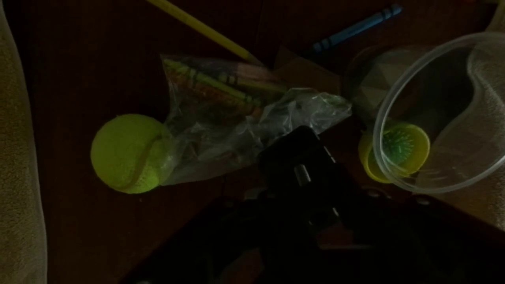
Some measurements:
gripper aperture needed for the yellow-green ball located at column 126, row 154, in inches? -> Approximately 2 inches
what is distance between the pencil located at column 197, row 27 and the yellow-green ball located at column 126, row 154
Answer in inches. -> Approximately 4 inches
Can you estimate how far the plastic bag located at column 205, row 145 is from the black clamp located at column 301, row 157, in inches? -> Approximately 3 inches
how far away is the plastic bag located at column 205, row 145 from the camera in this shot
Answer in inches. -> Approximately 8 inches
